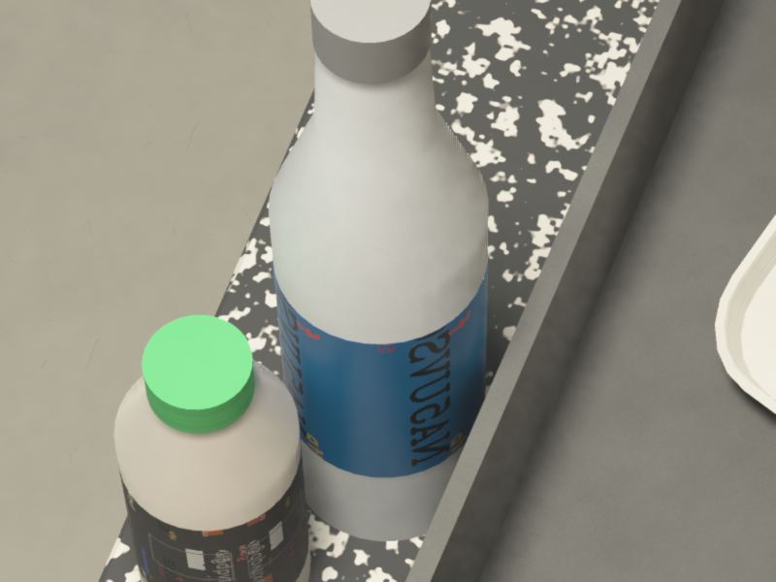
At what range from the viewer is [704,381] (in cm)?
95.7

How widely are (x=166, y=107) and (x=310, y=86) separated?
10.3 cm

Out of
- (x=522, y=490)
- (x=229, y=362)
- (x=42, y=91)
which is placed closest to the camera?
(x=229, y=362)

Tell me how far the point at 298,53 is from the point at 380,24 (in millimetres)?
1423

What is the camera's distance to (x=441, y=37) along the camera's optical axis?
1.04 metres

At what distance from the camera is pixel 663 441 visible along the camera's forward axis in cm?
94.6

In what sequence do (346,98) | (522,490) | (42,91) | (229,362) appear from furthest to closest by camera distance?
(42,91) > (522,490) > (229,362) > (346,98)

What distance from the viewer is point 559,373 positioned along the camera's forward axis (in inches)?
37.21

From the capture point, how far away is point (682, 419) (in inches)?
37.41

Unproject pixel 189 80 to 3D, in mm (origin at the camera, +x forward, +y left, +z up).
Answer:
(2155, 140, 148)

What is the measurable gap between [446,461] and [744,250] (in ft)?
0.46

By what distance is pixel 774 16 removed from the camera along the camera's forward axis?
40.71 inches

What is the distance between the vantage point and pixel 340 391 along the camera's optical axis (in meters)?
0.86

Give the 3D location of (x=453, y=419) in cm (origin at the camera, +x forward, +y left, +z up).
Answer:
(88.5, -1.9, -3.7)

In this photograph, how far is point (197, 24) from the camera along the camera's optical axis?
2182 mm

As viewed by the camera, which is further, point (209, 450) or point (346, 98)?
point (209, 450)

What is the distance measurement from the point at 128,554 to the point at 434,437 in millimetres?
110

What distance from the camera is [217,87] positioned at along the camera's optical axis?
2.15m

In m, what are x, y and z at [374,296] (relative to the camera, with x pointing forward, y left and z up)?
(0.816, 0.004, -0.001)

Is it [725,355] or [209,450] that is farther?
[725,355]

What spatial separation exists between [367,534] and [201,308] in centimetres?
113.0

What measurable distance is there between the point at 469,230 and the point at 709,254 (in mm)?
182

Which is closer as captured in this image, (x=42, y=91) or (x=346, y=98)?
(x=346, y=98)
